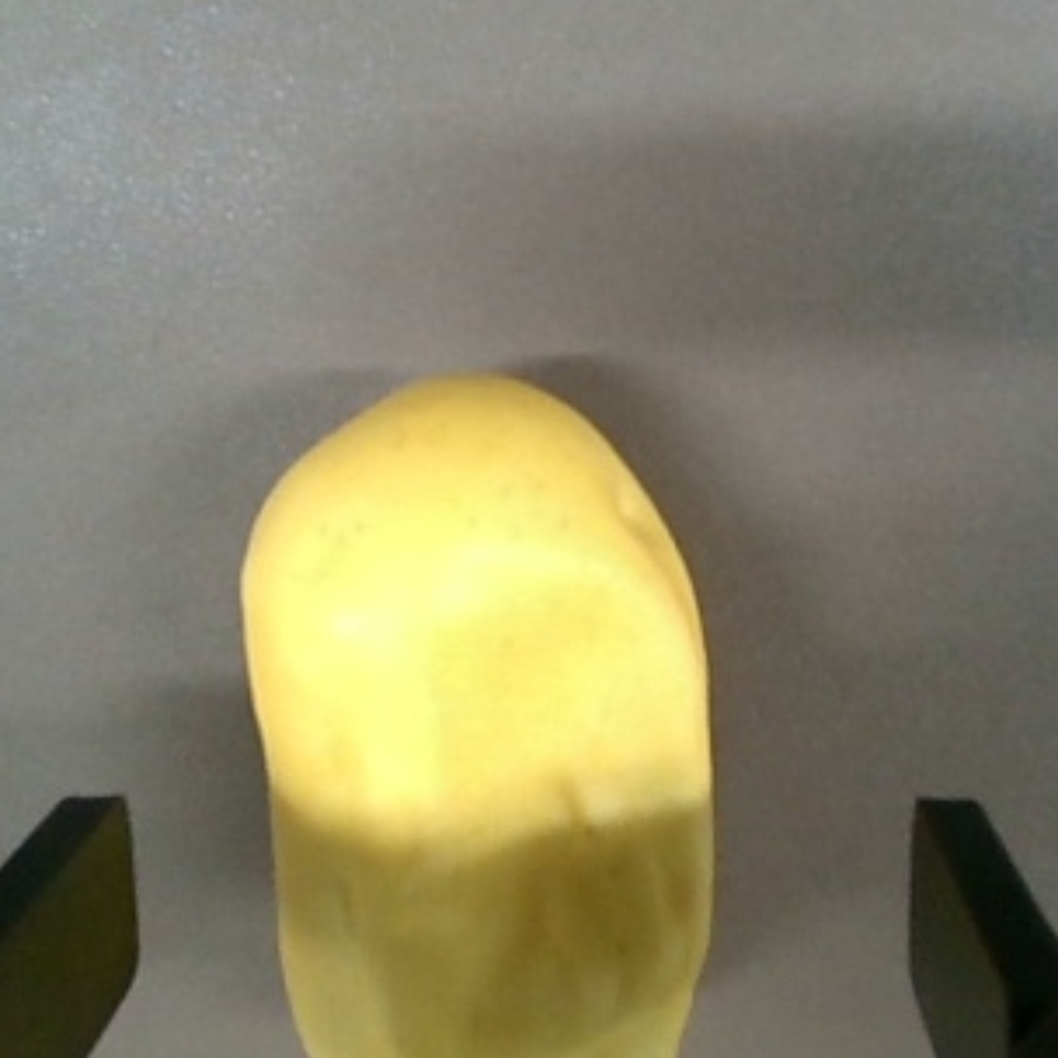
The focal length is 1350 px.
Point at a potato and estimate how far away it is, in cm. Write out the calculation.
Pixel: (471, 617)
Edge pixels: (274, 805), (706, 756)
Apparent size = √((706 - 274)² + (805 - 756)²) = 435 px
Physical size ≈ 4.7 cm
Distance = focal length × physical size / apparent size = 1350 × 4.7 / 435 = 14.6 cm
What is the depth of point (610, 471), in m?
0.152
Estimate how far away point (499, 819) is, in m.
0.139
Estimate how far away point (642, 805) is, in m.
0.145
